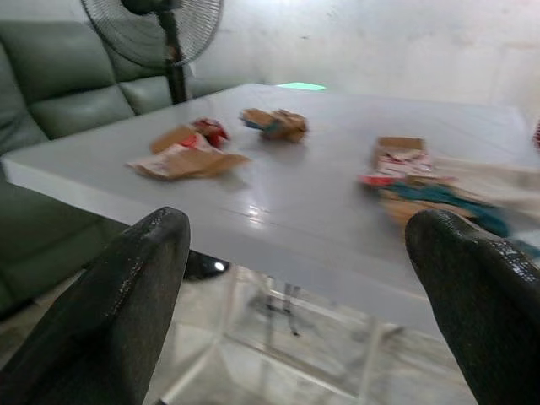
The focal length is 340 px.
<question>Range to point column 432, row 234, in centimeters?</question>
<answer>8.8</answer>
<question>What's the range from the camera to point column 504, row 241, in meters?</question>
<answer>0.074</answer>
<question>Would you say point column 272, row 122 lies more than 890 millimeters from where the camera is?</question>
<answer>Nope</answer>
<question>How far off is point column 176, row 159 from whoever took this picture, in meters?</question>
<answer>0.503</answer>
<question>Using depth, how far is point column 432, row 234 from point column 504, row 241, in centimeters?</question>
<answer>1.7</answer>
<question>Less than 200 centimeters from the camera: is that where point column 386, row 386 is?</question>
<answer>Yep</answer>
